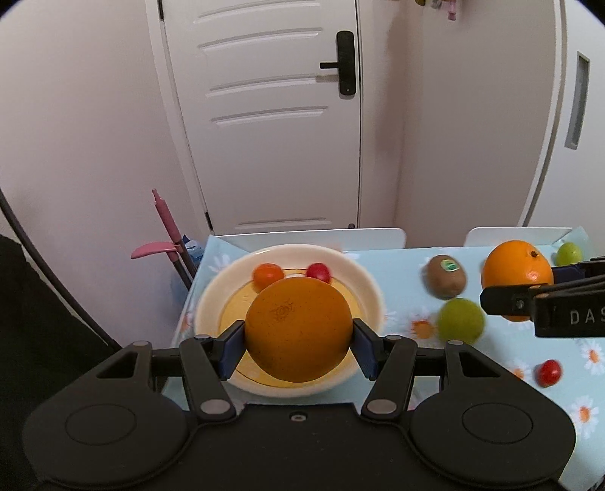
depth of the point at (252, 388): 22.7 cm
depth offset the point at (420, 226) relative to the point at (134, 315): 20.2 cm
closest to lens, the point at (332, 206) or the point at (177, 97): The point at (177, 97)
range to the point at (241, 249): 39.4 cm
the point at (400, 267) depth estimate: 36.9 cm
the point at (252, 388) distance from the point at (332, 206): 121.6 cm
